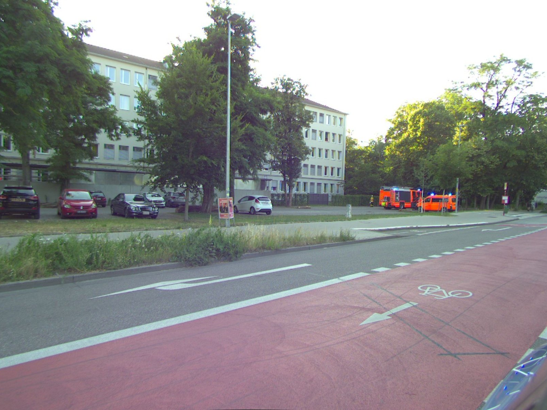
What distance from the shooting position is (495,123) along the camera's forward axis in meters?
46.9

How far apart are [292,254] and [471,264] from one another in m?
4.24

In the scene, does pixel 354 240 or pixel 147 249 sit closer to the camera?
pixel 147 249

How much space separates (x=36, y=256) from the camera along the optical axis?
6306 mm

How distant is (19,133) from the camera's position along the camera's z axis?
14.0 m

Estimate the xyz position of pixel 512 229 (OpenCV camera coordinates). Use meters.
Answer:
(12.79, 1.27, 19.18)

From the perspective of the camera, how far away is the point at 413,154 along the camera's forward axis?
200ft

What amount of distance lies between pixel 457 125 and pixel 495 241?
45479mm

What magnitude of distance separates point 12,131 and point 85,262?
1177cm

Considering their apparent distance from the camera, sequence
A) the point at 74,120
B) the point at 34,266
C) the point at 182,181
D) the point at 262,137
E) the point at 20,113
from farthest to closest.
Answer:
the point at 74,120
the point at 262,137
the point at 182,181
the point at 20,113
the point at 34,266

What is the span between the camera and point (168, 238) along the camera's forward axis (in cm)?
847

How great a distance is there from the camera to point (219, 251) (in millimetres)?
8514

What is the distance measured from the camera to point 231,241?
8.94m

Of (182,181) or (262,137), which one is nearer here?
(182,181)

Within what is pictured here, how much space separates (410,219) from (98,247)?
69.0 feet

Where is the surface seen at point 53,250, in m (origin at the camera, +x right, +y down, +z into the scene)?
(-4.40, 0.88, 6.51)

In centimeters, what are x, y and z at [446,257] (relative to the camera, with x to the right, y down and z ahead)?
(460, 134, 941)

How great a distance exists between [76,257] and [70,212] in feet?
41.4

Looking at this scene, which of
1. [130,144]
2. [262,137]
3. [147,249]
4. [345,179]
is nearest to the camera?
[147,249]

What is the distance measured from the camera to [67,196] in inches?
703

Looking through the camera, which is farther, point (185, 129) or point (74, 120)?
point (74, 120)

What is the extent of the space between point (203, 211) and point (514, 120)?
44455mm

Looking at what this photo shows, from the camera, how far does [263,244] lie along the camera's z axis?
989cm
